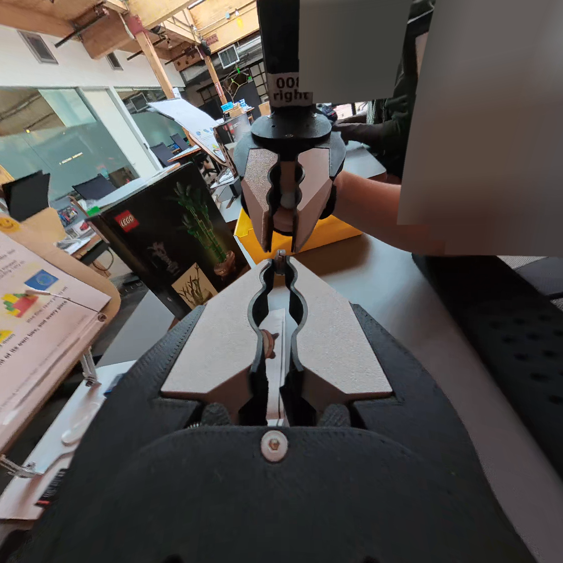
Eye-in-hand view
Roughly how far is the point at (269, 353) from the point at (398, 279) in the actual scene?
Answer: 25.5 cm
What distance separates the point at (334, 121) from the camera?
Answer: 96.7 cm
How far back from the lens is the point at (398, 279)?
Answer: 41.0 cm
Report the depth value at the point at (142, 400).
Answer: 6.3 cm
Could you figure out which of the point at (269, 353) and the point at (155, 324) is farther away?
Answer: the point at (155, 324)
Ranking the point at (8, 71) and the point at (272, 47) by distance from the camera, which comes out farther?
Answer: the point at (8, 71)
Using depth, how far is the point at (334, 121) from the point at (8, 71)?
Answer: 575.8 cm
